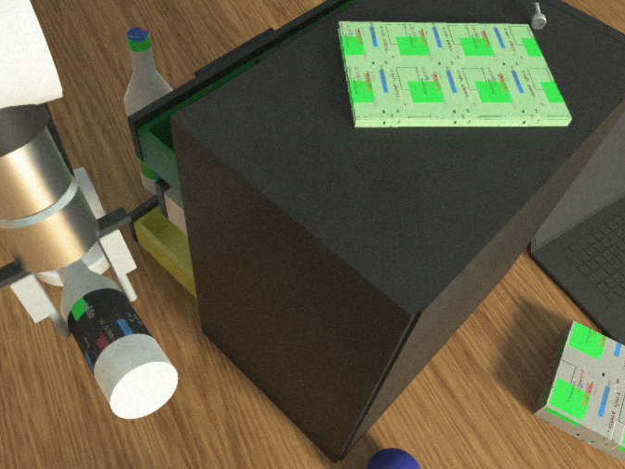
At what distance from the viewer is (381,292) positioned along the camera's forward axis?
0.426 m

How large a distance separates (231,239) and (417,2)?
32.3 cm

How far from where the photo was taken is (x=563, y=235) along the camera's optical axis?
101.7 centimetres

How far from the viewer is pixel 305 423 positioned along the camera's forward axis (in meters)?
0.766

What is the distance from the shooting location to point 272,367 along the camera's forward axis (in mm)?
723

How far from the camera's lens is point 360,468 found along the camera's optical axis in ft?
2.563

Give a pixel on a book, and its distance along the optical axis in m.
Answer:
(448, 75), 0.552 m

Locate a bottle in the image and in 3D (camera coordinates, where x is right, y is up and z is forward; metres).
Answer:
(115, 342), at (-0.169, -0.093, 0.498)

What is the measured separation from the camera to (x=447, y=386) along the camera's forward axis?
33.75 inches

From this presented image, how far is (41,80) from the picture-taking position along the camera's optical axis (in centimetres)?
38.8

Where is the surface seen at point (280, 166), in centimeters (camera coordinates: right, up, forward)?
(-2.7, 5.7, 48.4)

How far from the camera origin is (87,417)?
784 millimetres

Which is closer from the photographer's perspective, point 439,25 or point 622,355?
point 439,25

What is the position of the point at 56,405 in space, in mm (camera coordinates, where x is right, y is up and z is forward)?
(-349, -233, 789)

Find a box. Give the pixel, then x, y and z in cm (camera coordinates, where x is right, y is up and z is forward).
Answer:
[596,391], at (39.6, -21.9, 82.9)

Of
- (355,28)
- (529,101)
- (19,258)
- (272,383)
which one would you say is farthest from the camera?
(272,383)

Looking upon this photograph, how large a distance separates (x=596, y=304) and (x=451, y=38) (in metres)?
0.569

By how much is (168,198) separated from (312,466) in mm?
398

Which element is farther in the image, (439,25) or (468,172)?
(439,25)

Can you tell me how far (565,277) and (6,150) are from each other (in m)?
0.855
